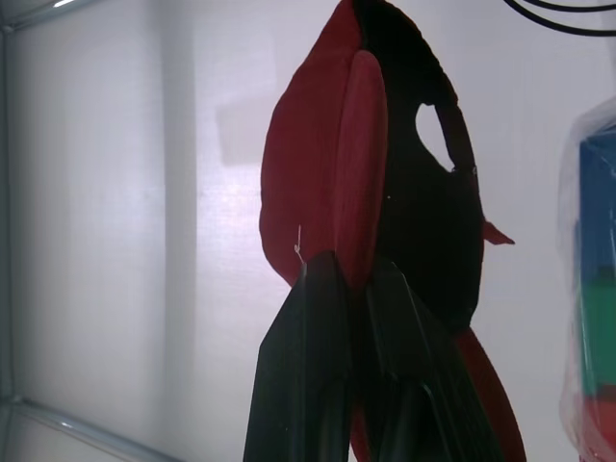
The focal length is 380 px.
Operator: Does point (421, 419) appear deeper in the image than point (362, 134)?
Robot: no
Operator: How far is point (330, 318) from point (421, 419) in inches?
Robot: 1 inch
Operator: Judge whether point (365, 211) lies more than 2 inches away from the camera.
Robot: yes
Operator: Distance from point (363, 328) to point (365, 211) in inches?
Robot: 1 inch
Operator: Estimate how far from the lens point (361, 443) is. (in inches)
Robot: 3 inches
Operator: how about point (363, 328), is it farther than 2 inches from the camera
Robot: yes
